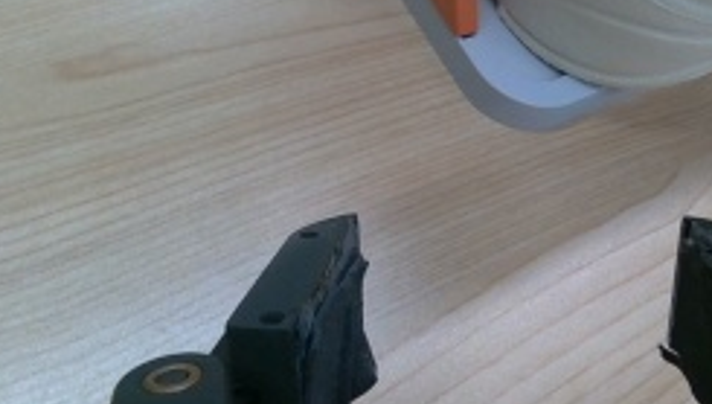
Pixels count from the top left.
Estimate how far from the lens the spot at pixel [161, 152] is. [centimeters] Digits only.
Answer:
16.8
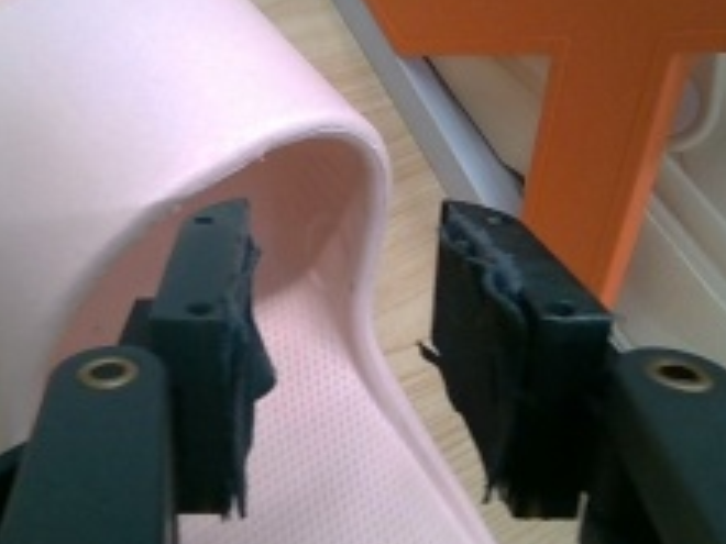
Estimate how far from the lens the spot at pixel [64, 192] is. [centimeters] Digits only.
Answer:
11.4
